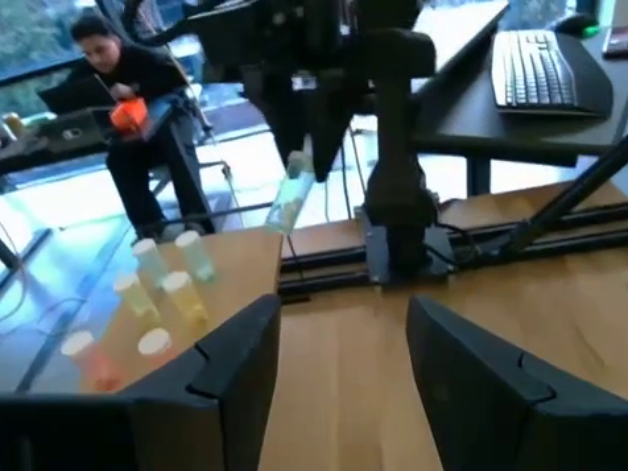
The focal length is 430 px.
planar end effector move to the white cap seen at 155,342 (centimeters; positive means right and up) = -14.1, -15.0
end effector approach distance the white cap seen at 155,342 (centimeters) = 21.7
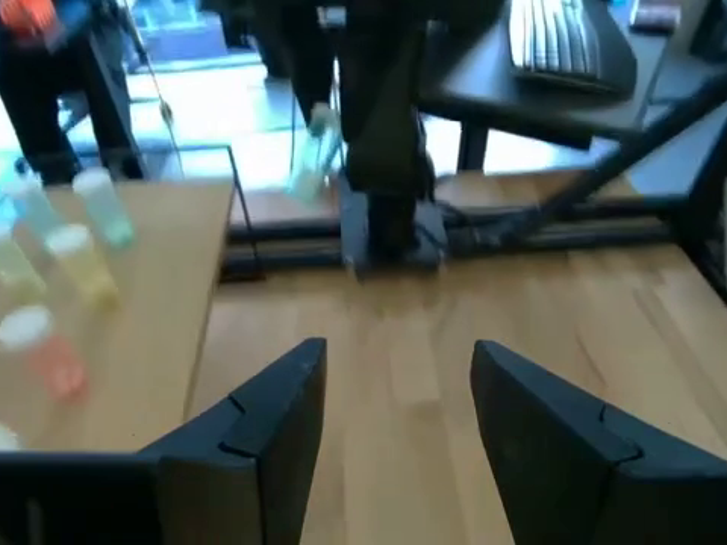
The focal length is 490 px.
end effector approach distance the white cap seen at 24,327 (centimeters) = 15.1
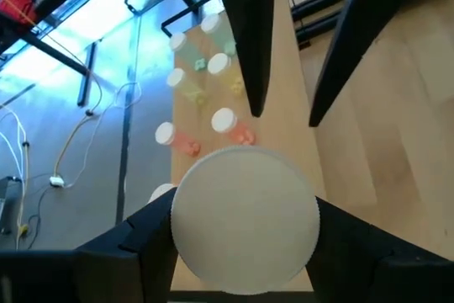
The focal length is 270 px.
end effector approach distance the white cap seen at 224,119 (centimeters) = 18.8
